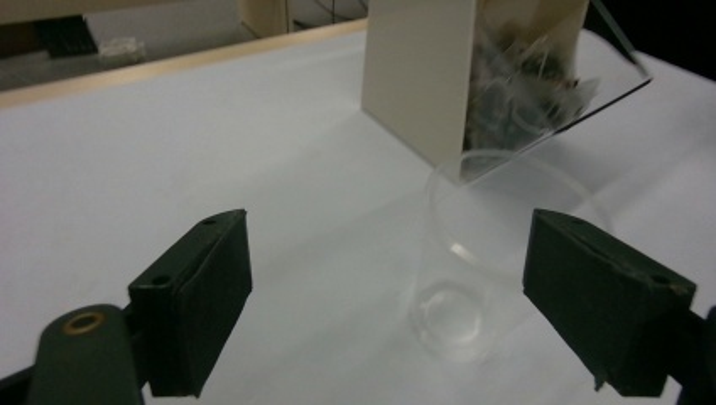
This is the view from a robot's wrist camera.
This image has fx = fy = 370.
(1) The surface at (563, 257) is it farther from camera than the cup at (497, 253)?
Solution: nope
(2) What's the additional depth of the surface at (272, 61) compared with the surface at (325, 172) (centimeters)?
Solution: 11.5
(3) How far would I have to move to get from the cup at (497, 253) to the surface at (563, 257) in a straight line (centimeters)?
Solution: 10.1
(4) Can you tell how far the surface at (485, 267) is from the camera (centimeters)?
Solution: 12.0
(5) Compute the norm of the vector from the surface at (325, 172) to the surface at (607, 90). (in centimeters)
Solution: 21.3
